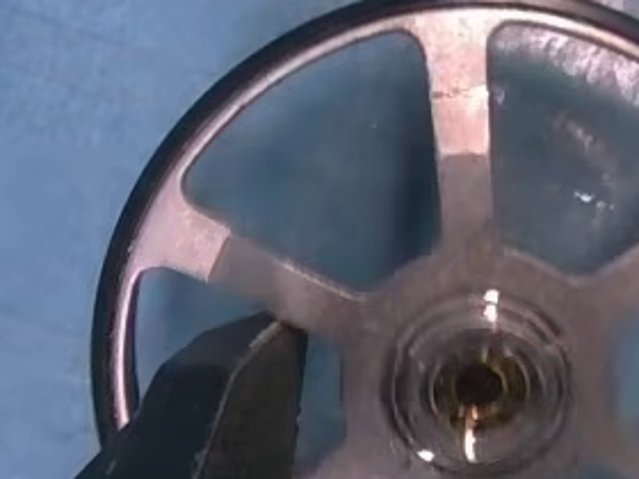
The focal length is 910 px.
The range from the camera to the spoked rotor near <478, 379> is 10 centimetres.
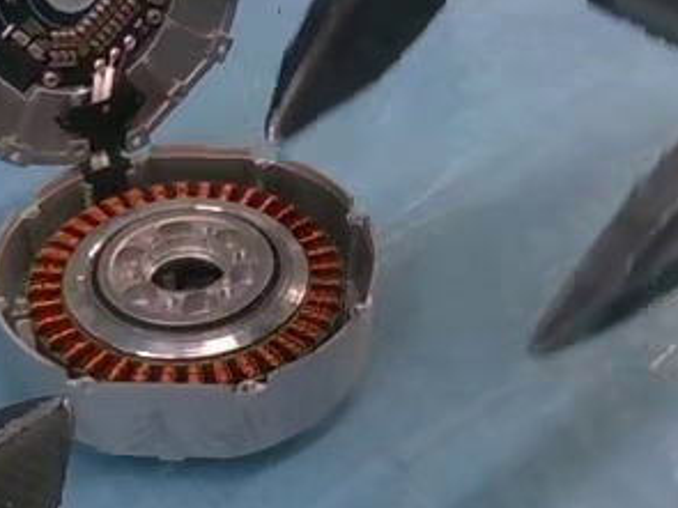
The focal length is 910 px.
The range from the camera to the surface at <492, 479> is 20 centimetres.
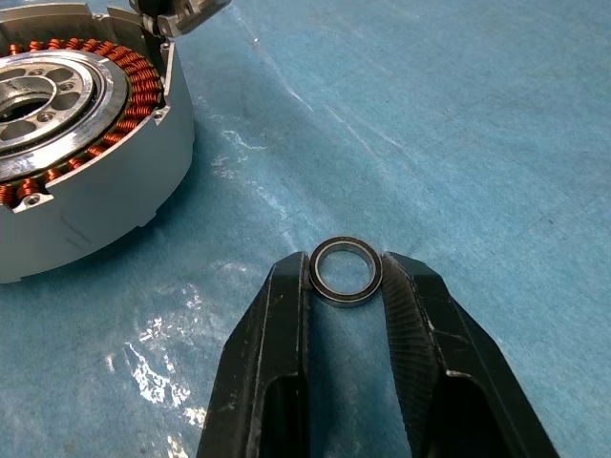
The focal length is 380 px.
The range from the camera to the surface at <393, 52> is 16 centimetres.
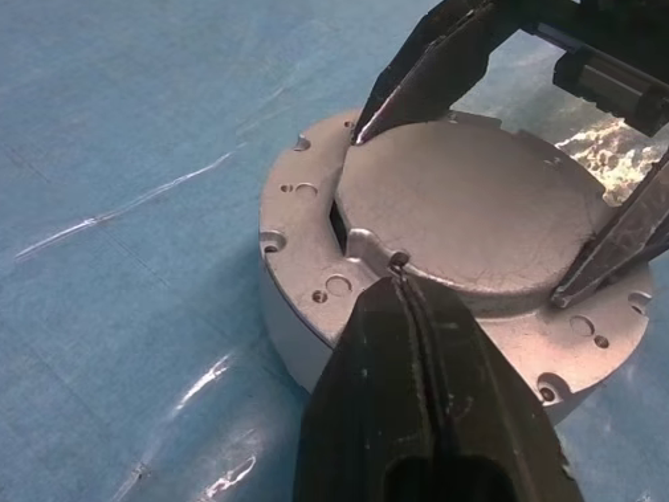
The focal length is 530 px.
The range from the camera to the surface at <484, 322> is 11 centimetres.
